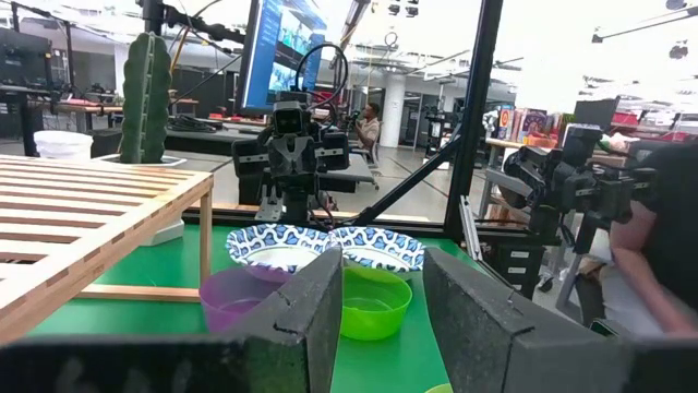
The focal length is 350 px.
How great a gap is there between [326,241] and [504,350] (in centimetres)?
57.2

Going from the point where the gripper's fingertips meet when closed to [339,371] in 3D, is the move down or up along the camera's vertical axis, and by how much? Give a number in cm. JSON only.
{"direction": "down", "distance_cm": 15.7}

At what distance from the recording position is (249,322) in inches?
2.46

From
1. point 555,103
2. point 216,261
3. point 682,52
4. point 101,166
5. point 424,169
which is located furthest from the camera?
point 682,52

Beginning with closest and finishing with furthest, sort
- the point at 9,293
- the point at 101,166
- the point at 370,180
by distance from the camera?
1. the point at 9,293
2. the point at 101,166
3. the point at 370,180

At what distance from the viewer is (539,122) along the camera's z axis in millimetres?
3130

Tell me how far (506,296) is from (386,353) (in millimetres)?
361

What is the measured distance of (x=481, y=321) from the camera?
68 millimetres

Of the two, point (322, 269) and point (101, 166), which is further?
point (101, 166)

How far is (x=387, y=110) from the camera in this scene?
511.2 cm

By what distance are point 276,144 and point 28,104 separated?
4853mm

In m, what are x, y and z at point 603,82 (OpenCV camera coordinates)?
(3.306, -1.547, 4.592)

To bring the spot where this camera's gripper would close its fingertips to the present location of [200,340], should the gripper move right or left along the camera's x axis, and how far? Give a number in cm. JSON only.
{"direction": "left", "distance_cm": 2.6}

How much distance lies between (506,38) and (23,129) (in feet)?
18.381

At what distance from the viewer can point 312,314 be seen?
0.065 metres

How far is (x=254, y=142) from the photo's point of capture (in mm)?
585

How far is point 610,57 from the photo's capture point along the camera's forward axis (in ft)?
14.818

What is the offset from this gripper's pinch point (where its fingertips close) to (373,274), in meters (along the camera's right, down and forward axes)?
(0.021, 0.090, 0.410)

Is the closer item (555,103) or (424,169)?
(424,169)

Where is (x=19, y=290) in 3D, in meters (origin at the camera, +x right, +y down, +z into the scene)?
(-0.140, 0.038, 0.147)

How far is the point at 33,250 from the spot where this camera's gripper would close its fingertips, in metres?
0.193

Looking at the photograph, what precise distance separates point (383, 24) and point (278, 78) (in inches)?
168.11

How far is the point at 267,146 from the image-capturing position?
579 mm

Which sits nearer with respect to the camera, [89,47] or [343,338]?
[343,338]

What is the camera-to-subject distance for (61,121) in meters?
4.254

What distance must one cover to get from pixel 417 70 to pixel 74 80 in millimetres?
4464

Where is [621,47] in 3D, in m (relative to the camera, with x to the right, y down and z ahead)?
(3.440, -1.952, 4.466)
